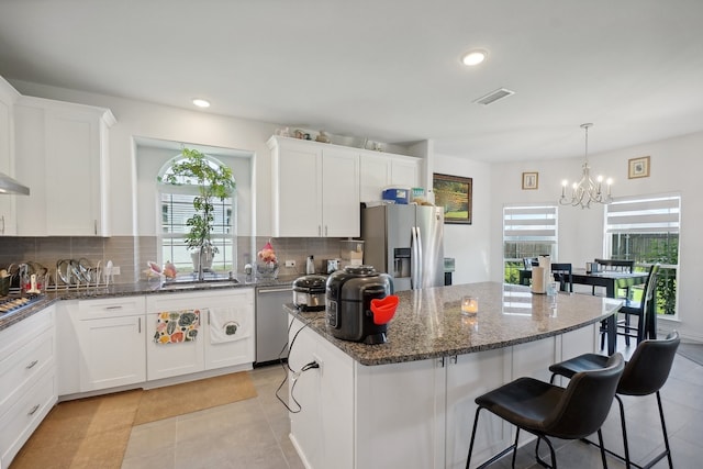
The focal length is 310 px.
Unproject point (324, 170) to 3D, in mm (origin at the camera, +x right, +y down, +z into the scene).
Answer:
(-319, -756, 3697)

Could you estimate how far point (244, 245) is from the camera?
3.80m

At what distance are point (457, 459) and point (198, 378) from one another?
8.03ft

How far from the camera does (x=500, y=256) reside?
5.68 meters

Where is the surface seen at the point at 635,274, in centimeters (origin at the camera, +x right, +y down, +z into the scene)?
(356, 50, 391)

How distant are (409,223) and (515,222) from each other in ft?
9.84

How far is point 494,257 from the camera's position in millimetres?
5723

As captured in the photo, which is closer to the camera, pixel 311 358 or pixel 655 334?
pixel 311 358

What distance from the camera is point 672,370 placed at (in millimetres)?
3186

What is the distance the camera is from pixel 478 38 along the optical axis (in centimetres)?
208

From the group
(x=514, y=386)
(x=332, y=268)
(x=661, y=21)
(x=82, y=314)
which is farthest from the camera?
(x=332, y=268)

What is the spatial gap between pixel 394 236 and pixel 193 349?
2325mm

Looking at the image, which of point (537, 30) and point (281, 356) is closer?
point (537, 30)

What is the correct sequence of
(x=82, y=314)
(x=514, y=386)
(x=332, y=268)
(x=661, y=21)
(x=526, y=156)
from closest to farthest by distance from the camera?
(x=514, y=386) < (x=661, y=21) < (x=82, y=314) < (x=332, y=268) < (x=526, y=156)

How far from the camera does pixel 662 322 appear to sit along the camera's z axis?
4.38 m

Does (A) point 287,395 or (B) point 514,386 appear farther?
(A) point 287,395

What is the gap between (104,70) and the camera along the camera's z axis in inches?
98.6

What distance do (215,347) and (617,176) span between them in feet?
19.8

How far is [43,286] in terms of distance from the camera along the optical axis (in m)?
2.66

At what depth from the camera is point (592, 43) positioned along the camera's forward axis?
2.11 metres

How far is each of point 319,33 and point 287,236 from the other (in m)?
2.07

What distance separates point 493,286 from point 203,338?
2775 millimetres

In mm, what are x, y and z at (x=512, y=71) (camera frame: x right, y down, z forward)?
(1290, -1303, 2498)
